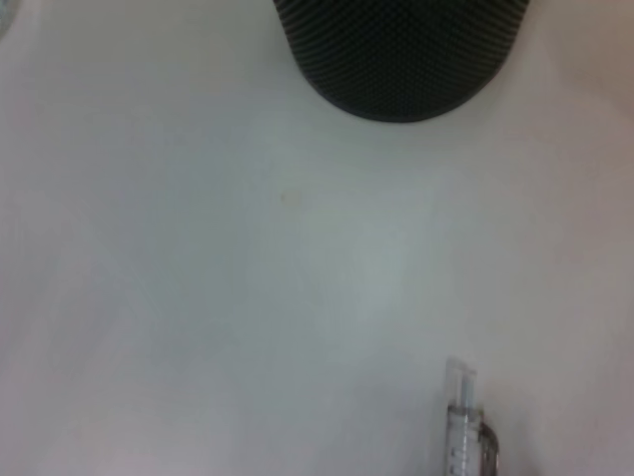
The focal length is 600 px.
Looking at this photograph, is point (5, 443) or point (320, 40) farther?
point (5, 443)

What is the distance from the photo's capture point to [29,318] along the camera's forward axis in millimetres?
204

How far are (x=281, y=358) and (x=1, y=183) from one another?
4.64 inches

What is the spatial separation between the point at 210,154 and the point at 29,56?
82 millimetres

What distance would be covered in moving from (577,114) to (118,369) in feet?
0.541

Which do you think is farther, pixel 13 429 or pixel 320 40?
pixel 13 429

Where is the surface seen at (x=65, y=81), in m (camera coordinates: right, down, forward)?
(-0.089, -0.056, 0.219)

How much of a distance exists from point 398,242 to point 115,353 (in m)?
0.097

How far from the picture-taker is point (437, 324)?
0.600ft

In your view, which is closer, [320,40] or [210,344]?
[320,40]

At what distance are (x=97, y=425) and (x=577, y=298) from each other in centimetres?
15.2

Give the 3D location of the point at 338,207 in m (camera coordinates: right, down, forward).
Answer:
(0.007, -0.010, 0.194)

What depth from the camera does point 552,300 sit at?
0.180 meters

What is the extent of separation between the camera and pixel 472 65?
175 millimetres

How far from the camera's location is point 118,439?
0.191 metres

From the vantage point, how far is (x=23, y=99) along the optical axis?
0.724 ft

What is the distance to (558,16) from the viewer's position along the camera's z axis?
0.195m

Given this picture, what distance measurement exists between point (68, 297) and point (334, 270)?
8.9 cm

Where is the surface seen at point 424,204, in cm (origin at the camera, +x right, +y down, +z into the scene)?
(3.4, -1.0, 19.0)

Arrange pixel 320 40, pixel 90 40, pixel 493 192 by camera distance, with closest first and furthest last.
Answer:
pixel 320 40
pixel 493 192
pixel 90 40

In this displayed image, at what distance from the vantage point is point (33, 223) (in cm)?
21.0

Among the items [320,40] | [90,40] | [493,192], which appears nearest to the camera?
[320,40]

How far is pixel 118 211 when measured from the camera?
0.675 feet
